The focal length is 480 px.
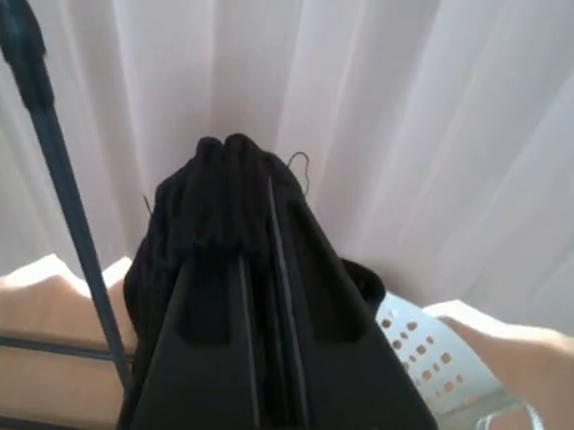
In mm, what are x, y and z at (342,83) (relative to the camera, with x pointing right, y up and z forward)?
(77, 188, 705)

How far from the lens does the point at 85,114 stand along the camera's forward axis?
777mm

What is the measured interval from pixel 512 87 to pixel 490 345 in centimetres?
70.8

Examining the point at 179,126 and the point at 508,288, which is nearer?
the point at 179,126

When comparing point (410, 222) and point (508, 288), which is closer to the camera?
point (410, 222)

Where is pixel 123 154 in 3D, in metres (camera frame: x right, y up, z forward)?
(-0.279, 0.104, 0.798)

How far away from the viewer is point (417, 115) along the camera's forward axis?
0.72 m

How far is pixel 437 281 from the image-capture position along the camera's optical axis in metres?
1.08

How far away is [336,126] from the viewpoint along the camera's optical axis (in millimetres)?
767

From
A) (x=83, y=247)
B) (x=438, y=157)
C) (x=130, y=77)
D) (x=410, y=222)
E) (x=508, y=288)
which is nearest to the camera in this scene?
(x=83, y=247)

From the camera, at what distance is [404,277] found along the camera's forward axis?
1.06 metres

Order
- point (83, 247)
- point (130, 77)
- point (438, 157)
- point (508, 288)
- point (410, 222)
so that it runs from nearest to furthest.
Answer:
point (83, 247)
point (130, 77)
point (438, 157)
point (410, 222)
point (508, 288)

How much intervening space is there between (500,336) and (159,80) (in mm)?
989

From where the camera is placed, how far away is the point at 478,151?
780 millimetres

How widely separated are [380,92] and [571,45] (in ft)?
0.74

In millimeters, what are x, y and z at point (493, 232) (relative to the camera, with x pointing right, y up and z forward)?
(370, -32, 938)

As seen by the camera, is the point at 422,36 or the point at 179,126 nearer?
the point at 422,36

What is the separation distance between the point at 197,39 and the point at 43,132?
299mm

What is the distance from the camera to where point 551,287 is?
3.441 feet

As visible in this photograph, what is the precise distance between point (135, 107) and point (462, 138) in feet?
1.60

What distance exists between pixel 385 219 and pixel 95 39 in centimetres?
56.6

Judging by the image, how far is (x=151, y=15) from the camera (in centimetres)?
59.6

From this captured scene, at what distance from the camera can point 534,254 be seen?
97.7 cm
